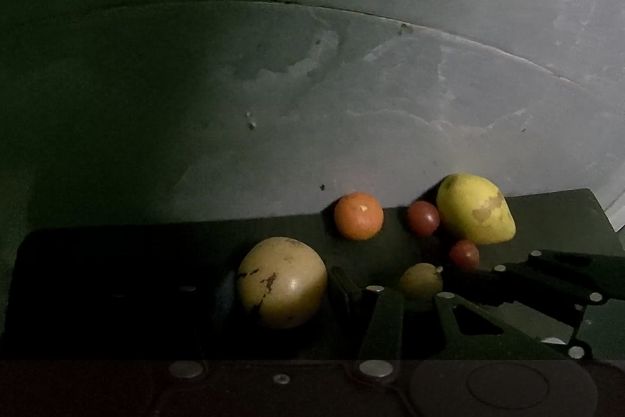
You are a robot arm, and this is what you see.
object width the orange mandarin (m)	0.033
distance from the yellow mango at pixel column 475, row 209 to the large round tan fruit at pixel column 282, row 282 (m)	0.145
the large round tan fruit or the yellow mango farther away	yellow mango
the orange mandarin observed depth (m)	0.196
